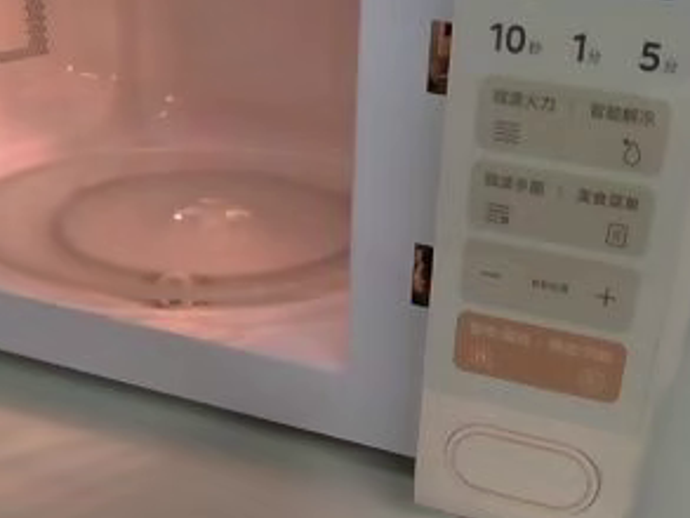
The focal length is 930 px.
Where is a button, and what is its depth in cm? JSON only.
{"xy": [505, 462], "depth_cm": 34.1}
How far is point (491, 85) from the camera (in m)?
0.284
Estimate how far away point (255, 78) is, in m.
0.658
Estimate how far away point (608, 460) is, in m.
0.327
